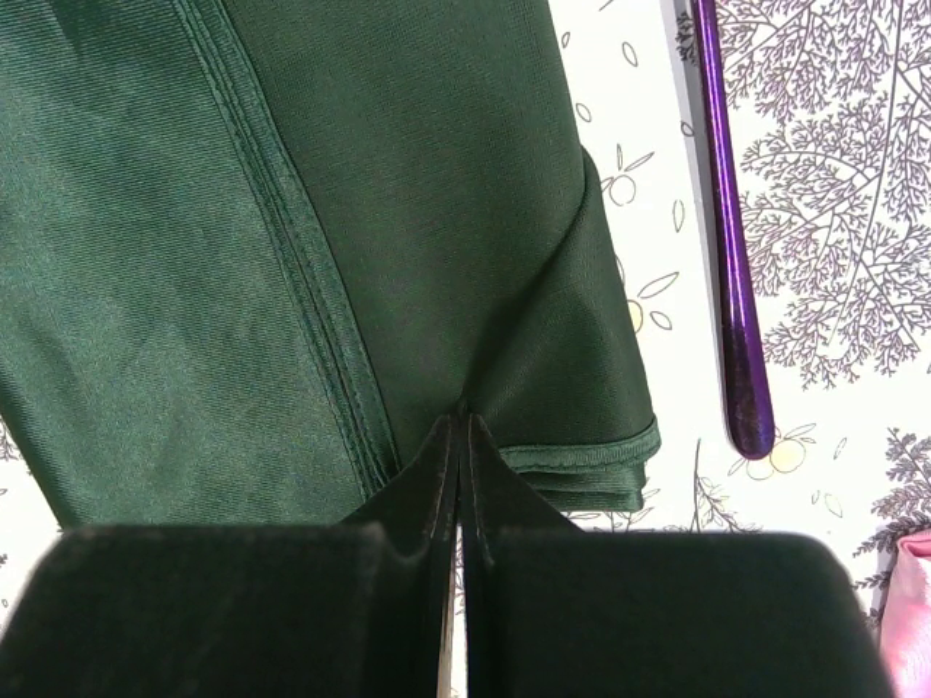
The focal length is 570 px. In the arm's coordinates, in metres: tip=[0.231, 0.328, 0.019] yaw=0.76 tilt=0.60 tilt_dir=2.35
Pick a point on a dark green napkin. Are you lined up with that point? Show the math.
Dark green napkin: pixel (301, 224)
Spot straight below the gripper: (461, 424)
Error right in the picture ≈ -0.037 m
Error up in the picture ≈ 0.052 m
Picture right, in the arm's axes = (cos(yaw), sin(yaw)) = (cos(0.76), sin(0.76)) = (0.725, 0.689)
Picture up, in the arm's axes = (-sin(yaw), cos(yaw)) = (-0.689, 0.725)
Move = error right × picture right + error up × picture up = -0.037 × (0.725, 0.689) + 0.052 × (-0.689, 0.725) = (-0.063, 0.012) m
Goal = tip + move = (0.231, 0.328) + (-0.063, 0.012) = (0.168, 0.340) m
Length of the move = √((-0.063)² + 0.012²) = 0.064 m
Lined up (within 0.02 m)? 0.064 ≥ 0.02, so no
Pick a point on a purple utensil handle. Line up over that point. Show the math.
Purple utensil handle: pixel (748, 400)
Spot straight below the gripper: (461, 424)
Error right in the picture ≈ 0.075 m
Error up in the picture ≈ 0.006 m
Picture right, in the arm's axes = (cos(yaw), sin(yaw)) = (cos(0.76), sin(0.76)) = (0.725, 0.689)
Picture up, in the arm's axes = (-sin(yaw), cos(yaw)) = (-0.689, 0.725)
Move = error right × picture right + error up × picture up = 0.075 × (0.725, 0.689) + 0.006 × (-0.689, 0.725) = (0.050, 0.056) m
Goal = tip + move = (0.231, 0.328) + (0.050, 0.056) = (0.281, 0.384) m
Length of the move = √(0.050² + 0.056²) = 0.075 m
Lined up to begin with (within 0.02 m)? 0.075 ≥ 0.02, so no
